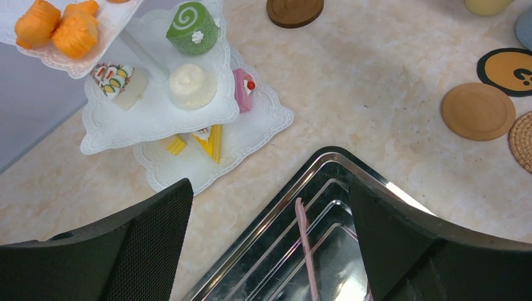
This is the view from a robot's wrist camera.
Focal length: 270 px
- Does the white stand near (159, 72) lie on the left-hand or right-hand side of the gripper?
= left
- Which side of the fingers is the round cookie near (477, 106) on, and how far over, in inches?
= right: 12
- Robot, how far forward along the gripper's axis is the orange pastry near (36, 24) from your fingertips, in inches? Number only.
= 5
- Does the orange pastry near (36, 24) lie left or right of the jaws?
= left
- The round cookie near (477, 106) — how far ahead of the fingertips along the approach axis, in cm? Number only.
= 21
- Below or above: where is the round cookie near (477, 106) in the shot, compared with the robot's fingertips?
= Above
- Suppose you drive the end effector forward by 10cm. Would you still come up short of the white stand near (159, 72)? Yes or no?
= Yes
